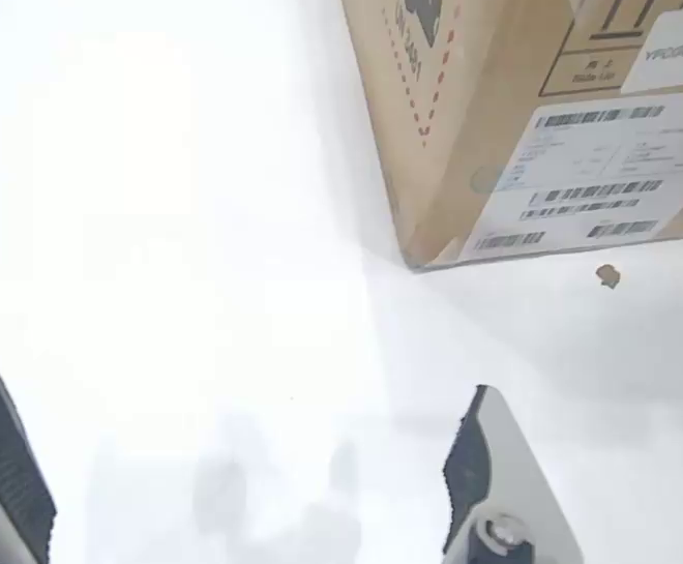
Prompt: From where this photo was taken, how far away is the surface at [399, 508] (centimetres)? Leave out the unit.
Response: 21.1

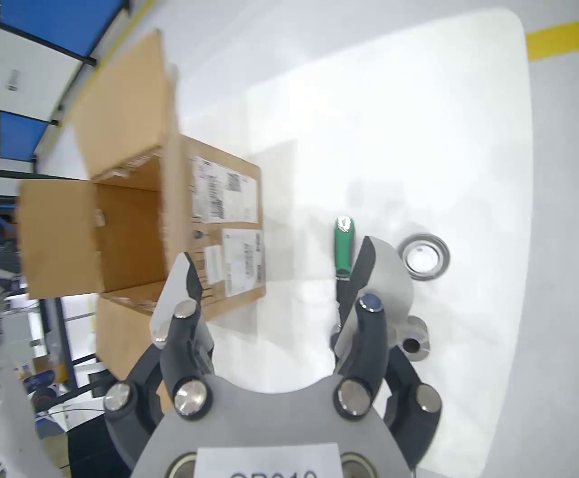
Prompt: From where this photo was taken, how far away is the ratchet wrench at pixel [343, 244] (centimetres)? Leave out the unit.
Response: 29.8

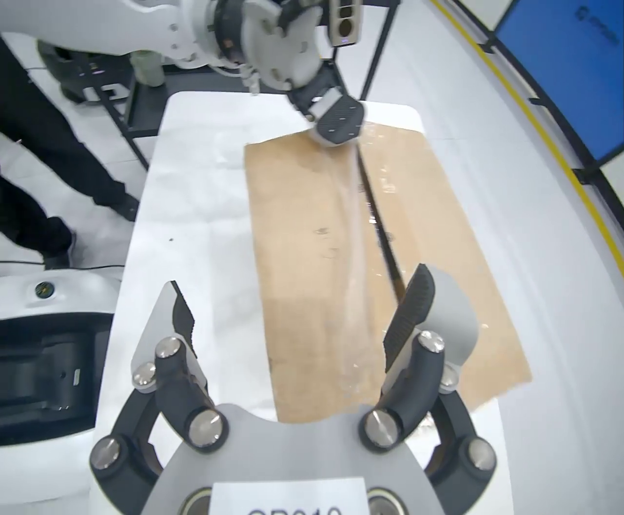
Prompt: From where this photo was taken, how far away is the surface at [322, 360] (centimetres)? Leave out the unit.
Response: 19.5

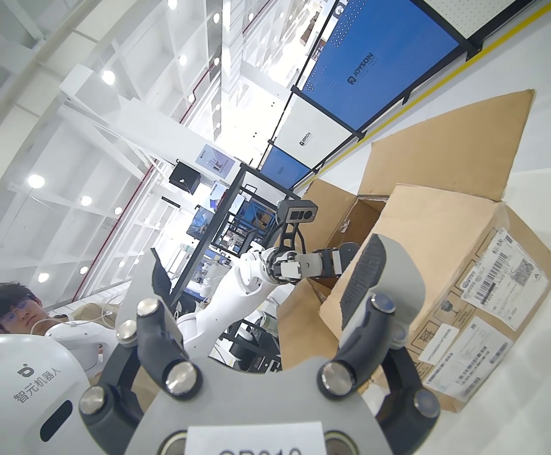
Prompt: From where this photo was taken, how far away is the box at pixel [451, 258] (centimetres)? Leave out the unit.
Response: 21.4

